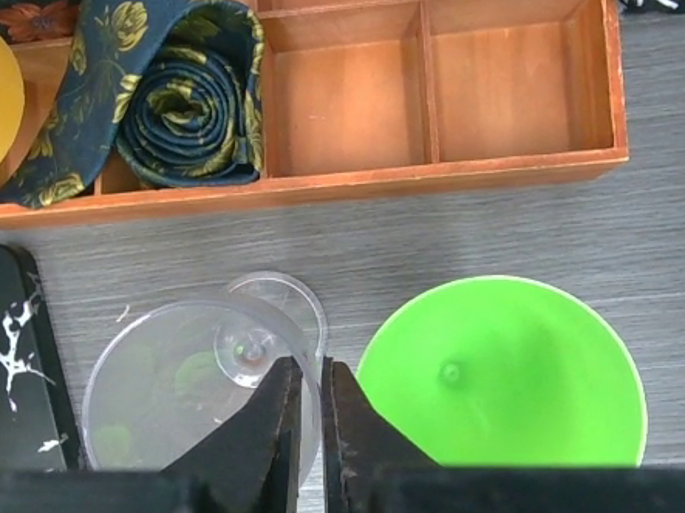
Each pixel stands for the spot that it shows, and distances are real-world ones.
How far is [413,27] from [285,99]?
7.9cm

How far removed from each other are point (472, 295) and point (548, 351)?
56 millimetres

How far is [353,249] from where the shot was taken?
34.4 centimetres

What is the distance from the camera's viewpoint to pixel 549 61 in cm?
33.7

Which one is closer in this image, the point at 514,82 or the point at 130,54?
the point at 130,54

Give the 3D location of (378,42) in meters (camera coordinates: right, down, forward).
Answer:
(0.019, -0.118, 0.345)

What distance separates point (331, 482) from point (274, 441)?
1.1cm

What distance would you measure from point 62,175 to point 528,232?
0.249 meters

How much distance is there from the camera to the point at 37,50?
31.6cm

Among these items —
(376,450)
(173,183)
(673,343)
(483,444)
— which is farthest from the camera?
(673,343)

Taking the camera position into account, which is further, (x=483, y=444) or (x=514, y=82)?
(x=514, y=82)

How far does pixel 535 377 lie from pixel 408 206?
140 mm

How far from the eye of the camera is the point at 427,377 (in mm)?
274

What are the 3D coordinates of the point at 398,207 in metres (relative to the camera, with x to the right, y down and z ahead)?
(0.031, -0.027, 0.344)

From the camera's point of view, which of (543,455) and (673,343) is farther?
(673,343)

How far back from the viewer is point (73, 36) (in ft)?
1.008

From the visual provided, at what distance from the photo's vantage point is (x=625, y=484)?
0.034 metres

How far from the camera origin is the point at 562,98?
0.334 meters

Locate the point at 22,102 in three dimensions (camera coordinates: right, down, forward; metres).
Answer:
(-0.132, -0.064, 0.249)

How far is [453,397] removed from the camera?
10.93 inches

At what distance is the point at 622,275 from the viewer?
33.4 cm

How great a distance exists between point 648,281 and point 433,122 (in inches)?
5.75

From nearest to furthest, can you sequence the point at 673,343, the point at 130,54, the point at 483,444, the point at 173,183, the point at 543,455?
1. the point at 543,455
2. the point at 483,444
3. the point at 130,54
4. the point at 173,183
5. the point at 673,343
